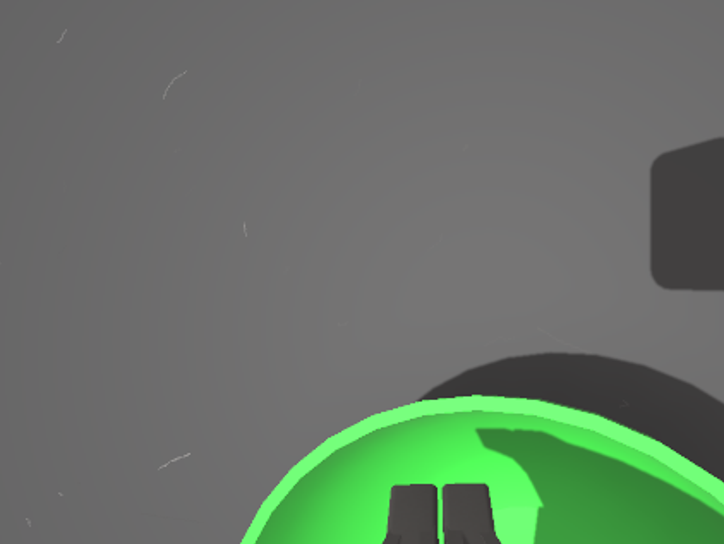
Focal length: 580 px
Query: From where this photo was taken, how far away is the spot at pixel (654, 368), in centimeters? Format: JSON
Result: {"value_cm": 15.0}
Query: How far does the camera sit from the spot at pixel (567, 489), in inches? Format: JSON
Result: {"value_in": 6.1}
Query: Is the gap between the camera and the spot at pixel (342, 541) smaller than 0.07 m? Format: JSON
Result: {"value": false}
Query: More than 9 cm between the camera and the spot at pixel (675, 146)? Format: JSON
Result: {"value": true}
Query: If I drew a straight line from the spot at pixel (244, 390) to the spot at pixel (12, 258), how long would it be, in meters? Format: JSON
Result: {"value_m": 0.119}
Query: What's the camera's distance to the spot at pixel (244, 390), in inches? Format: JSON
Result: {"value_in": 8.1}
